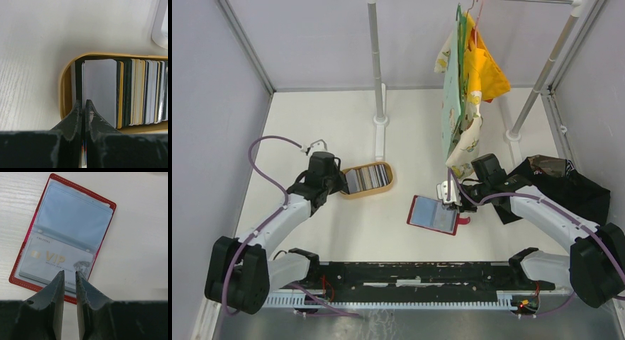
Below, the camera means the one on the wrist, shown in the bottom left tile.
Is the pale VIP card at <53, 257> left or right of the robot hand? left
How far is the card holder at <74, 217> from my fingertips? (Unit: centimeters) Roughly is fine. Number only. 9
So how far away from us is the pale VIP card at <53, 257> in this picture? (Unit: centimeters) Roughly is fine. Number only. 20
